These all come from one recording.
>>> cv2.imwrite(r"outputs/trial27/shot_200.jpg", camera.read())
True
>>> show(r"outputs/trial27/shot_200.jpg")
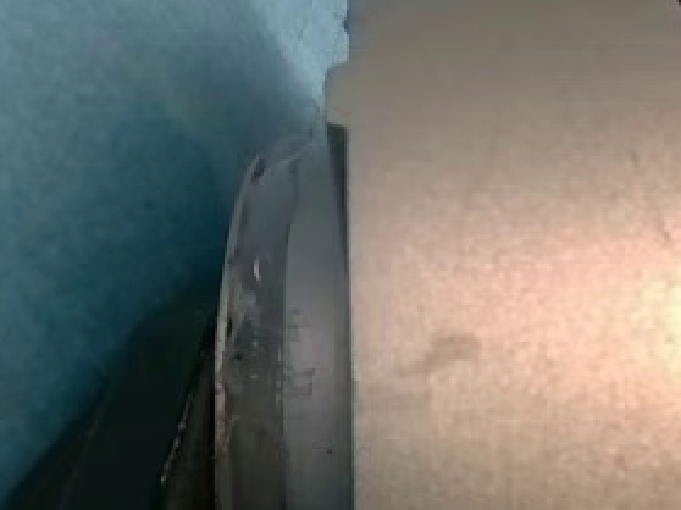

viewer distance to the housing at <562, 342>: 2.5 inches
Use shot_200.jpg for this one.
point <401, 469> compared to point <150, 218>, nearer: point <401, 469>
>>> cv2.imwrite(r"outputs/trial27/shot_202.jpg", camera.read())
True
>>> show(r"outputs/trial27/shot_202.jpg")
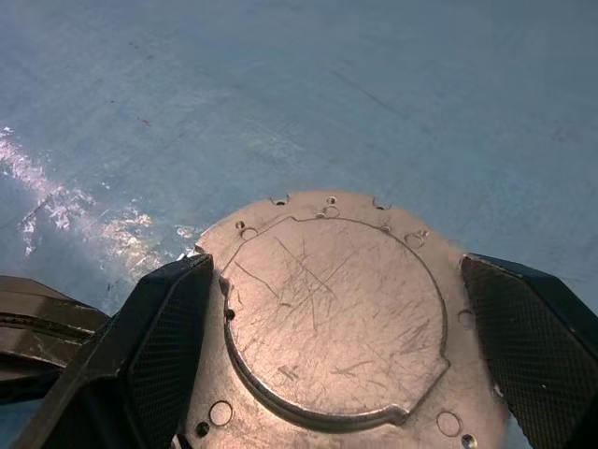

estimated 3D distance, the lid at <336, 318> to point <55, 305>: 3.4 inches
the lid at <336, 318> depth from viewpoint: 3.5 inches
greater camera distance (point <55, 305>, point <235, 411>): point <55, 305>
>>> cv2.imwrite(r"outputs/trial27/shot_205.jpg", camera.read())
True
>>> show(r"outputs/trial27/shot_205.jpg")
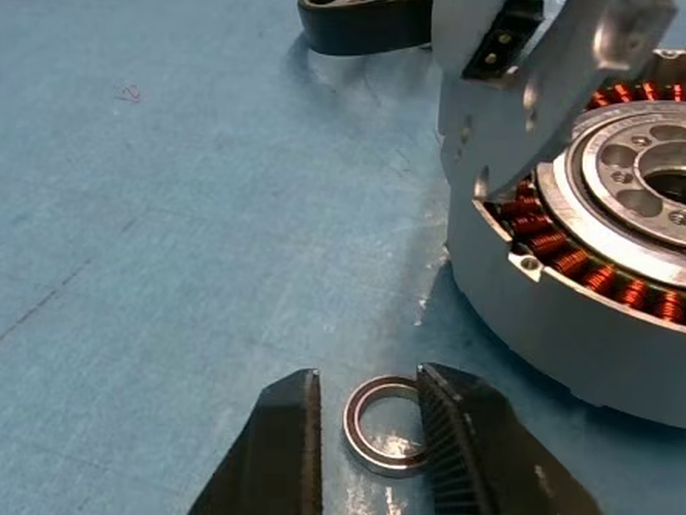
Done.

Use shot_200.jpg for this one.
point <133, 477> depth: 2.8 inches
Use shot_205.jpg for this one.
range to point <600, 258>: 4.7 inches
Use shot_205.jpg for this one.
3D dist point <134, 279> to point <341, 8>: 4.2 inches
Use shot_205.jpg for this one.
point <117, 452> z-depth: 4.8 inches
